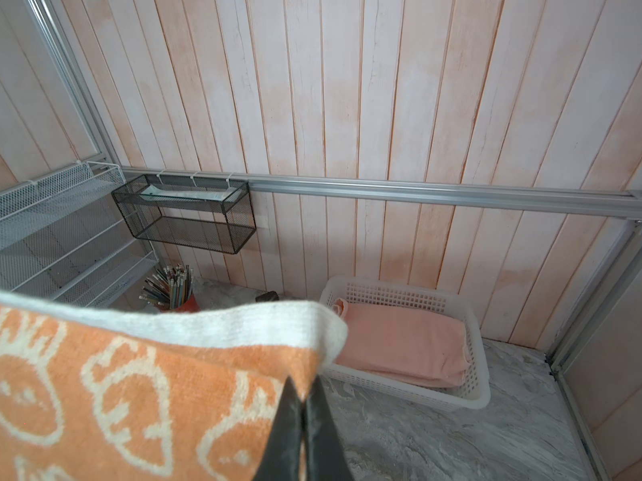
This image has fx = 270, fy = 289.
Prompt: Is the distance from the camera to the spot at (221,15) smaller than the distance from the camera to the white perforated plastic basket at (393,291)? (yes/no)
Response: Yes.

Prompt: Is the distance from the camera to the spot at (375,437) smaller than the distance from the camera to the folded salmon-pink terry towel at (401,342)? (yes/no)
Response: Yes.

Prompt: Is the distance from the camera to the spot at (326,356) smaller than the distance from the camera to the spot at (169,77)? (yes/no)
Response: Yes.

